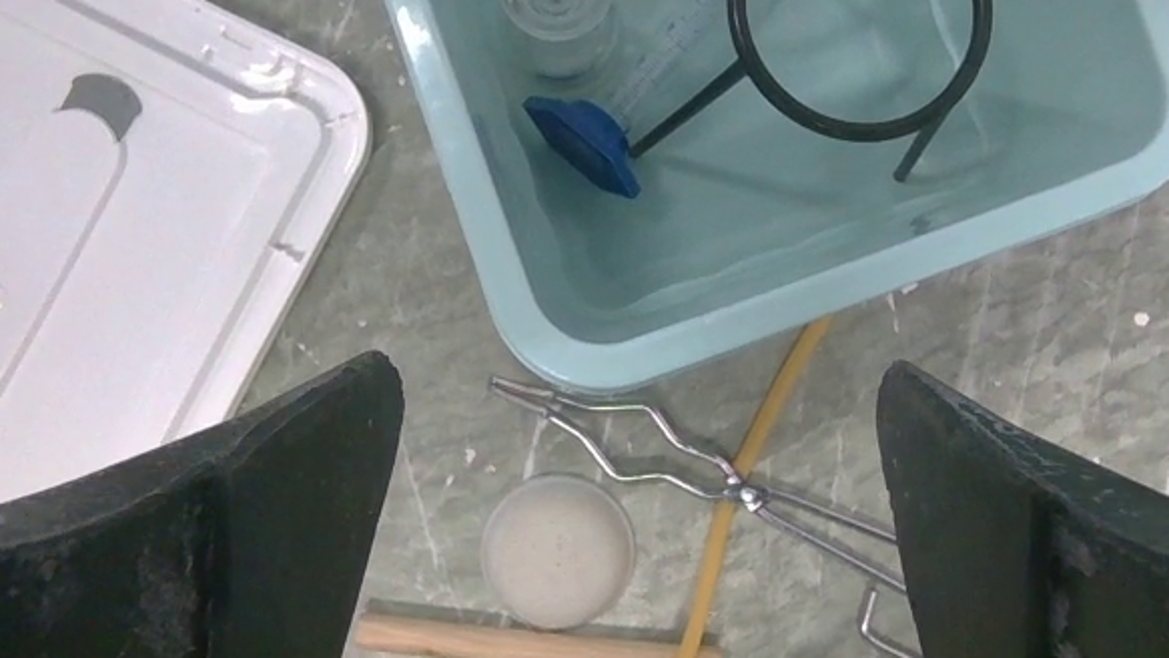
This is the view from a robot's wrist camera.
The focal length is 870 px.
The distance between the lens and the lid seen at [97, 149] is 35.5 centimeters.
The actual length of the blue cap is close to 5.0 centimeters.
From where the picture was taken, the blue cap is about 32.7 centimeters away.
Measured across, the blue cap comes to 2.6 centimeters.
